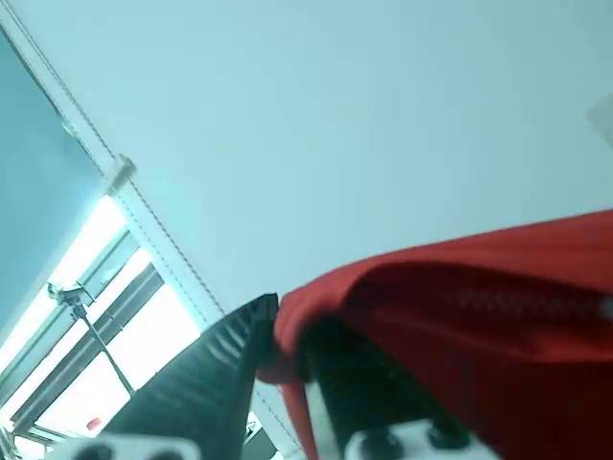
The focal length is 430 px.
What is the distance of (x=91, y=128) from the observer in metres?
0.791

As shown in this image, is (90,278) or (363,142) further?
(90,278)

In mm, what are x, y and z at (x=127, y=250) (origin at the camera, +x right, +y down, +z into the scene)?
(-829, 90, 2026)

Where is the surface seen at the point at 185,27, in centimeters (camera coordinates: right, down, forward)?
(-19.4, -33.0, 70.2)

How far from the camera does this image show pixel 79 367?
7.596 ft

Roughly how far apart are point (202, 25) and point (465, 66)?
1.347ft

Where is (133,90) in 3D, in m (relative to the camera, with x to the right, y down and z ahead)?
(-0.298, -0.244, 0.753)

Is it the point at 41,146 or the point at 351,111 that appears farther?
the point at 41,146

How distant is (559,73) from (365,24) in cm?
25.1

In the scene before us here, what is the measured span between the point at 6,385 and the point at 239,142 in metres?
2.507

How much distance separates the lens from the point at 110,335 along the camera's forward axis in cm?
221.5

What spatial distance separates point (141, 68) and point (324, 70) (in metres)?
0.334

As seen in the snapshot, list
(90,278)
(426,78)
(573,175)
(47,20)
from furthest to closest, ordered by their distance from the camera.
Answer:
1. (90,278)
2. (47,20)
3. (426,78)
4. (573,175)

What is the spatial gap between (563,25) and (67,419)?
2824mm

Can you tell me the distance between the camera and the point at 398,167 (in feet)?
1.944

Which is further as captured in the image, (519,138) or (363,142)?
(363,142)

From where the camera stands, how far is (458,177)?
1.829 feet

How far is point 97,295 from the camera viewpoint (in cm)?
210.6

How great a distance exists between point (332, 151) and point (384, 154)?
0.249 feet

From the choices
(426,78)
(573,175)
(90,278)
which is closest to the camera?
(573,175)

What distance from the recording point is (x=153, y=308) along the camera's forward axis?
2188 mm

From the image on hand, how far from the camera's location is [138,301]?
2156 mm

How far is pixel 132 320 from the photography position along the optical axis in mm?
2235
